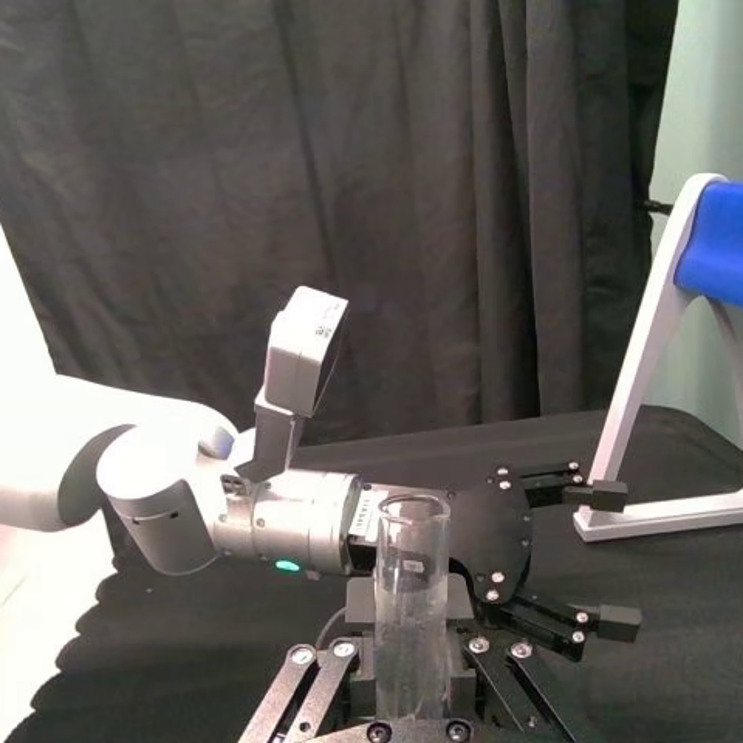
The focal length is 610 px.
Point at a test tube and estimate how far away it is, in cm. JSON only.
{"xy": [400, 540], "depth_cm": 14.2}
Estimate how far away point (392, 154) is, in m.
1.08
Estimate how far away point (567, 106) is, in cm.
74.0
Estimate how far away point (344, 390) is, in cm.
123.5
